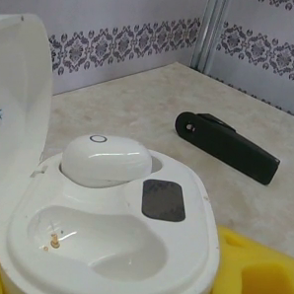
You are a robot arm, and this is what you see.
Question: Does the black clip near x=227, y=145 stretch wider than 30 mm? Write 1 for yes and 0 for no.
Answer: 1

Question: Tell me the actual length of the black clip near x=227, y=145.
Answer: 155 mm

